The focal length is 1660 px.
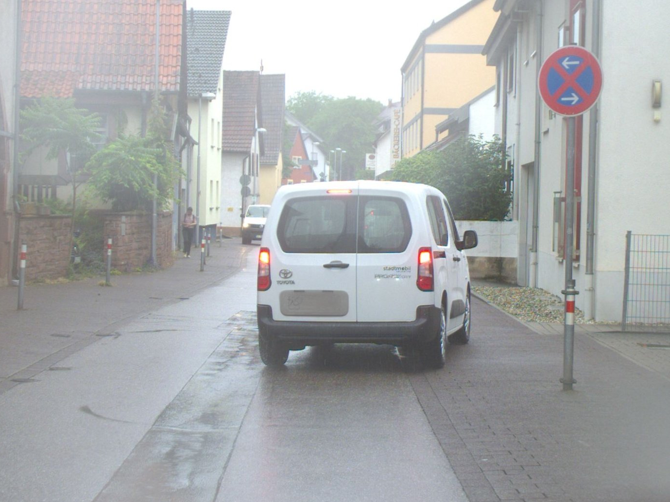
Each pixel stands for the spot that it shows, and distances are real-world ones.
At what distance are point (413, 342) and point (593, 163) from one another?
1176cm

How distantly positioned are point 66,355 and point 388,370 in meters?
3.21

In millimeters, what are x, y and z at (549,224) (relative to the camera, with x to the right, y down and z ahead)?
(4272, -532, 33382)

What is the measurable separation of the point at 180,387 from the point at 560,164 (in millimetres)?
19059

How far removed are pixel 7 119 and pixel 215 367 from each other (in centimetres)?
1461

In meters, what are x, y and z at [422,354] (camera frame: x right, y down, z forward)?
(0.82, 0.96, 15.62)

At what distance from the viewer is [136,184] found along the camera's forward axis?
37.3 meters

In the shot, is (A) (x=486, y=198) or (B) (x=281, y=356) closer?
(B) (x=281, y=356)

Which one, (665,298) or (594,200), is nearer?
(665,298)

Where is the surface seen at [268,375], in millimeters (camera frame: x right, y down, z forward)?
(-612, 1141, 15315)

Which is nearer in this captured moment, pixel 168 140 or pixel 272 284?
pixel 272 284

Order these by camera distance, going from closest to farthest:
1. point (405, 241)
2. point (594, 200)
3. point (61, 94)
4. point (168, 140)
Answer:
1. point (405, 241)
2. point (594, 200)
3. point (61, 94)
4. point (168, 140)

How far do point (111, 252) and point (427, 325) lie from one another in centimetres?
2206

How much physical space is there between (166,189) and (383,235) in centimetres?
2265

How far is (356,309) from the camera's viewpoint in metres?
15.4

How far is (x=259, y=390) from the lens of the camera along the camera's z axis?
15269 millimetres

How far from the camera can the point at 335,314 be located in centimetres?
1542

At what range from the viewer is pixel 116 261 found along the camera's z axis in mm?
36169

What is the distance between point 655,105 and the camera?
23067 millimetres

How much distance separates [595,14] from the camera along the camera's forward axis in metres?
25.2

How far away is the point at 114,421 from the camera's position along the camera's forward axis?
11.8 m

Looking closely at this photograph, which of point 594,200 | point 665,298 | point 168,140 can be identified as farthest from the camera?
point 168,140

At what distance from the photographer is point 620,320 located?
23.1 m
